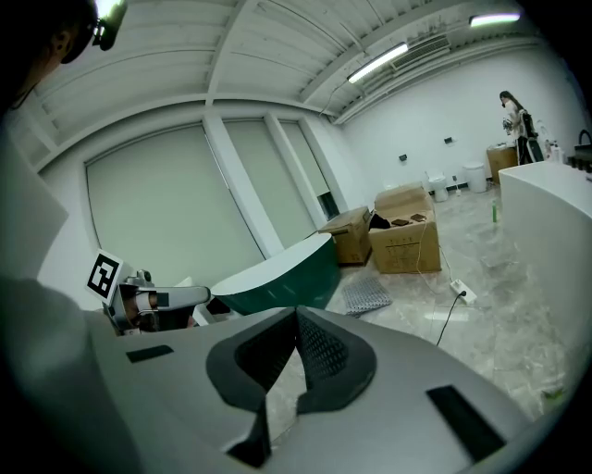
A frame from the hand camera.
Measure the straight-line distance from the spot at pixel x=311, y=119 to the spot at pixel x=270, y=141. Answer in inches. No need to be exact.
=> 47 inches
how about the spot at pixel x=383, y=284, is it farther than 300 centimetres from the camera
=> No
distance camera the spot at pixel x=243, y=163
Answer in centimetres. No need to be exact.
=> Somewhere near 161 centimetres.
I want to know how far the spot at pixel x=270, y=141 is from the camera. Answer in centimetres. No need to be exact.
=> Roughly 190 centimetres.
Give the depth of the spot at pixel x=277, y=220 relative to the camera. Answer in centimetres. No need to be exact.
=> It's about 180 centimetres away.
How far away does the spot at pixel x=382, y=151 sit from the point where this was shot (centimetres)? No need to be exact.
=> The depth is 267 centimetres.
